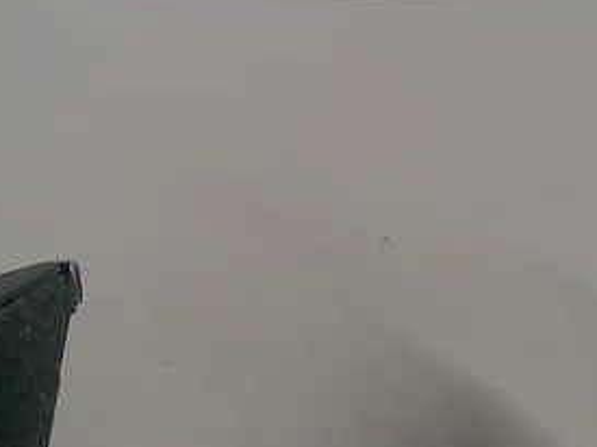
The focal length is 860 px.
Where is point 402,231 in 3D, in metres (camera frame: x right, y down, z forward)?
(0.023, 0.002, 0.192)

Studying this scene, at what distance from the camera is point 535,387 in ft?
0.481

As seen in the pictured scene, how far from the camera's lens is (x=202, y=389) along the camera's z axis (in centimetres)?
14.9

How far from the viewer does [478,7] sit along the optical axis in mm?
322

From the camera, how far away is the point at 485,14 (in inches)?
12.44

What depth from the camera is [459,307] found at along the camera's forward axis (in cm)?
16.7

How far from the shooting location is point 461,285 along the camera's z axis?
0.566ft

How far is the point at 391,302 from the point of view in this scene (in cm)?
17.0

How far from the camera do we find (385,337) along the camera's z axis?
16.0 centimetres

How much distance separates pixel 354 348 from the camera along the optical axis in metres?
0.158
